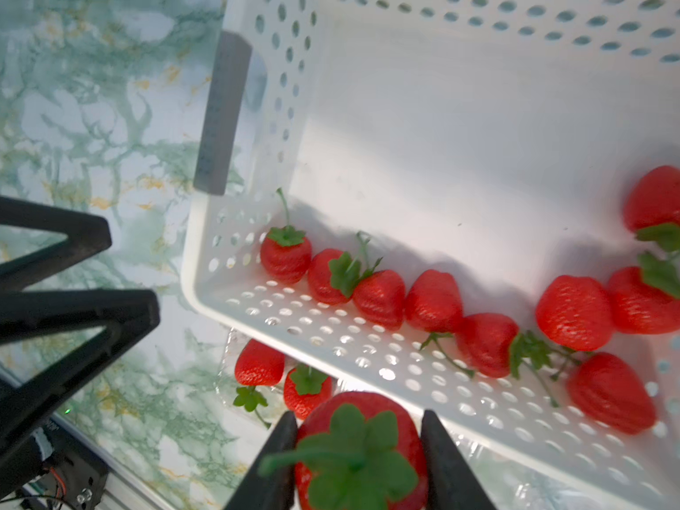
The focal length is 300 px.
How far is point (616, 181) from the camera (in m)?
0.189
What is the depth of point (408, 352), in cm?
19.7
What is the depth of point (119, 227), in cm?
28.8
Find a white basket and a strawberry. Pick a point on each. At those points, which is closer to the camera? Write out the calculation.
White basket: pixel (464, 129), depth: about 20.6 cm
Strawberry: pixel (605, 387), depth: about 17.3 cm
Depths: 17.3 < 20.6
Closer: strawberry
